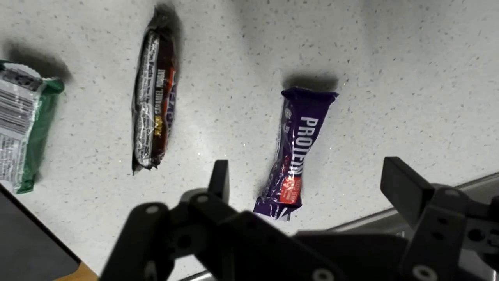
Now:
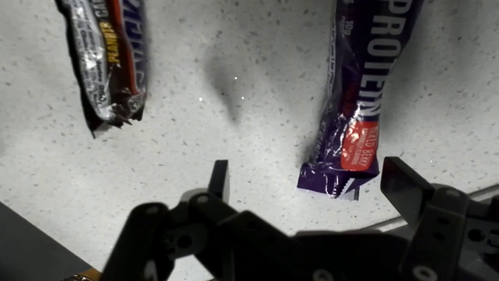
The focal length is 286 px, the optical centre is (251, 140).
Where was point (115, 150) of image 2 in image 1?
[134, 180]
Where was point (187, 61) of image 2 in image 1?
[194, 132]
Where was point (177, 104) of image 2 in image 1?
[183, 155]
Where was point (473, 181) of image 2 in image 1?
[357, 212]
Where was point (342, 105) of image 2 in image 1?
[282, 167]
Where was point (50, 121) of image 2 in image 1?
[93, 159]
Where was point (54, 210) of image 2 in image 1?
[73, 221]
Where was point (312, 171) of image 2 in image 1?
[263, 202]
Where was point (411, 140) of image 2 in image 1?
[321, 186]
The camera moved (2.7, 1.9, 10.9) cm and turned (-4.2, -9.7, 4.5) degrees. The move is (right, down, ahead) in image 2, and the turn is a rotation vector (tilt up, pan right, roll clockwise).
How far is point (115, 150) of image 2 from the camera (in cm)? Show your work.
In image 1: (134, 180)
Lens distortion: small
Without the rotation = (134, 180) rotated by (4.2, 9.7, -4.5) degrees = (190, 164)
Parallax in x = 190 - 115 = 75 px
Pixels from centre = 190 - 251 = -61 px
Depth = (focal length * move right - pixels from centre * move ahead) / parallax = (286 * 2.7 - (-61) * 10.9) / 75 = (772.2 - (-664.9)) / 75 = 1437.1 / 75 = 19.2 cm
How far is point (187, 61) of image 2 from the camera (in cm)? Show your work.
In image 1: (194, 132)
Lens distortion: small
Without the rotation = (194, 132) rotated by (4.2, 9.7, -4.5) degrees = (242, 114)
Parallax in x = 242 - 187 = 55 px
Pixels from centre = 242 - 251 = -9 px
Depth = (focal length * move right - pixels from centre * move ahead) / parallax = (286 * 2.7 - (-9) * 10.9) / 55 = (772.2 - (-98.1)) / 55 = 870.3 / 55 = 15.8 cm
